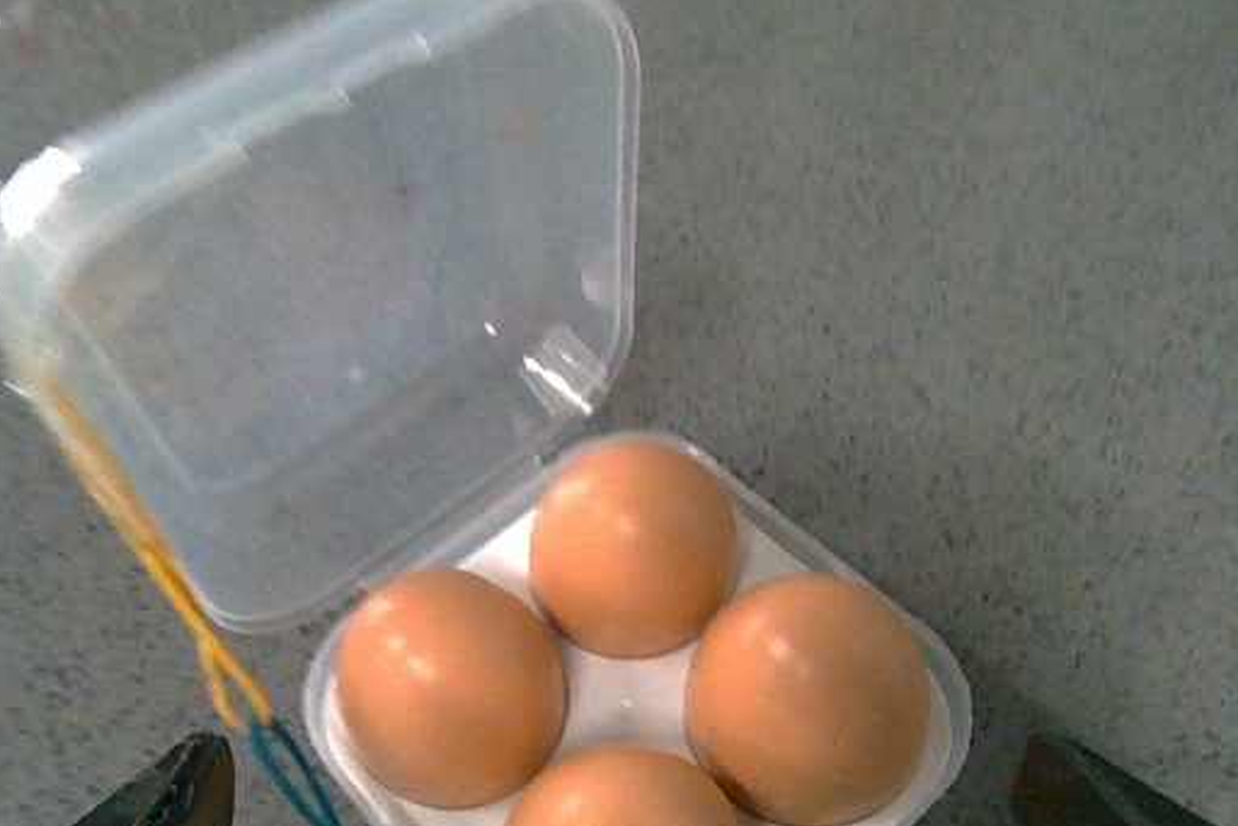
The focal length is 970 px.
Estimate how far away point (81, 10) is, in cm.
44.0
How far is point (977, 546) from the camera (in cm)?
23.2
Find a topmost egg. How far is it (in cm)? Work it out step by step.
Position in the image: (633, 546)
Edge pixels: (633, 442), (633, 657)
Span in pixels = 657 - 442 = 215 px
Actual span ≈ 4.1 cm
Depth = focal length * actual span / span in pixels = 970 * 4.1 / 215 = 18.5 cm
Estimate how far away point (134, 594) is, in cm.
24.4
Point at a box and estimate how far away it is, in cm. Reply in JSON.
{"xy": [228, 228], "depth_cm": 15.0}
